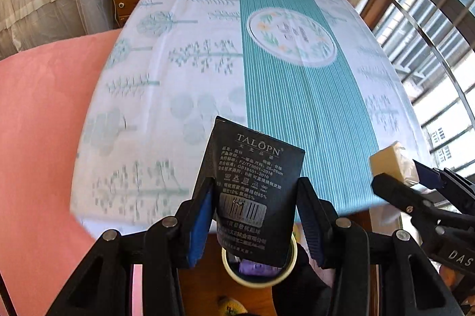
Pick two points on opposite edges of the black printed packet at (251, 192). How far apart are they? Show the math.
Real size ≈ 4.4 cm
Edges: (215, 187), (295, 200)
Size in pixels = √((295 - 215)² + (200 - 187)²) = 81 px
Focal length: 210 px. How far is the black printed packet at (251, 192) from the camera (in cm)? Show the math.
Distance = focal length × real size / size in pixels = 210 × 4.4 / 81 = 11.4 cm
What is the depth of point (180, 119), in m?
0.26
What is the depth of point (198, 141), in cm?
25.5
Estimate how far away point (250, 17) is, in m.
0.40
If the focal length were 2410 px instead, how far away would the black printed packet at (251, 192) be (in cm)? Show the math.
Distance = focal length × real size / size in pixels = 2410 × 4.4 / 81 = 130.9 cm
